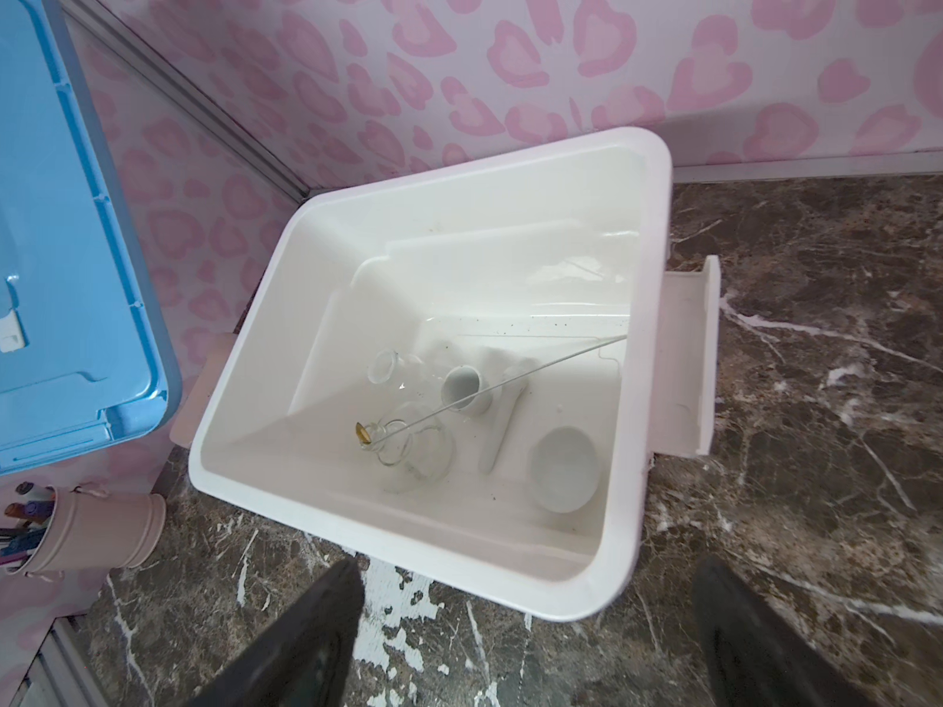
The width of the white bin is 23.7 centimetres.
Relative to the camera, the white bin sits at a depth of 35.8 centimetres.
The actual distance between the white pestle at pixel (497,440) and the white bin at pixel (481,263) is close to 15.4 centimetres.
